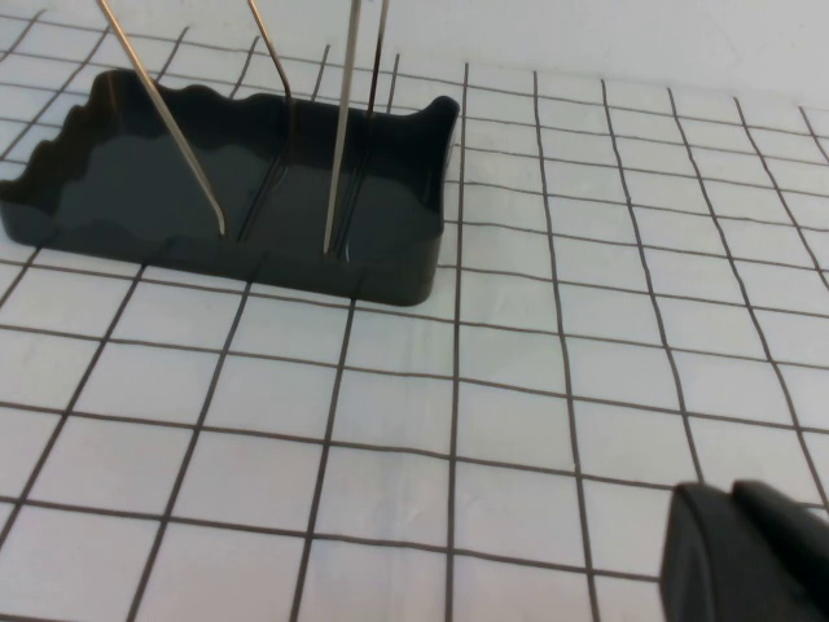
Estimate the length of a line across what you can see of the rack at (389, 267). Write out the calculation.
Real span ≈ 20.6 cm
Edges: (33, 151), (442, 203)
Apparent span = √((442 − 33)² + (203 − 151)²) = 412 px
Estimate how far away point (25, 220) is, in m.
0.359
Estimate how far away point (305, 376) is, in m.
0.327
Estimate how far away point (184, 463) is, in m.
0.290
